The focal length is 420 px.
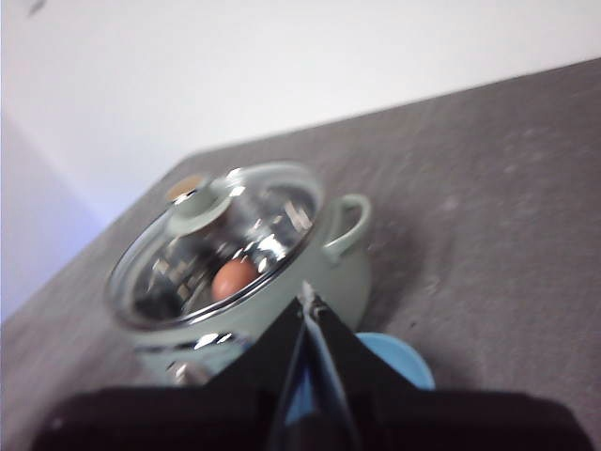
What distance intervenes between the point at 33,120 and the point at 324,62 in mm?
1031

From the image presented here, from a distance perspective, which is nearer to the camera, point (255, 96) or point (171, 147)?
point (255, 96)

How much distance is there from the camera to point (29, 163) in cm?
127.7

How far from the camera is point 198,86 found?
100.2 cm

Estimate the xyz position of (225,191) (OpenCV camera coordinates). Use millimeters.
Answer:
(-80, -32, 411)

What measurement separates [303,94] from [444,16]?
0.318 m

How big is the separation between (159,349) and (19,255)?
1.179 metres

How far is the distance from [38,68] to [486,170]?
3.920 ft

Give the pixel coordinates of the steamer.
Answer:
(282, 281)

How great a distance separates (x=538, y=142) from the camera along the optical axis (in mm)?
544

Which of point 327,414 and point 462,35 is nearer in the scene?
point 327,414

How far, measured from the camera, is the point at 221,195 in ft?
1.327

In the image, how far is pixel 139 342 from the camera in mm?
355

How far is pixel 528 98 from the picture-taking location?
63.9cm

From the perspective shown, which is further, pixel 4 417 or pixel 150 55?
pixel 150 55

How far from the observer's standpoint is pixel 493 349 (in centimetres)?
35.4

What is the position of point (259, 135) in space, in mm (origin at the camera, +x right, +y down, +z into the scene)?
(-118, -215, 1030)

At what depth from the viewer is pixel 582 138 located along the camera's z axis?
1.683ft
